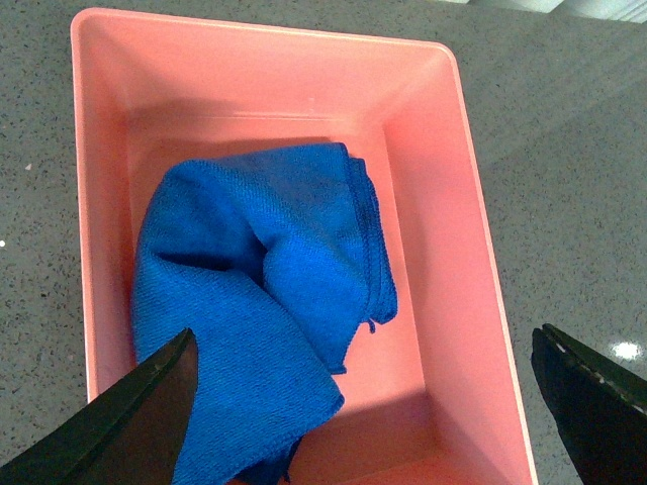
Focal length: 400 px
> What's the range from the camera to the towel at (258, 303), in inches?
roughly 10.3 in
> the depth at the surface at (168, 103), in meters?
roughly 0.312 m
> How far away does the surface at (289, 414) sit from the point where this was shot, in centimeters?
roughly 26.1 cm
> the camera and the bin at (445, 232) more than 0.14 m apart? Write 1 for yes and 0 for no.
1
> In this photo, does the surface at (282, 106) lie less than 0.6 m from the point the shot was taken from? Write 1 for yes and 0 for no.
1
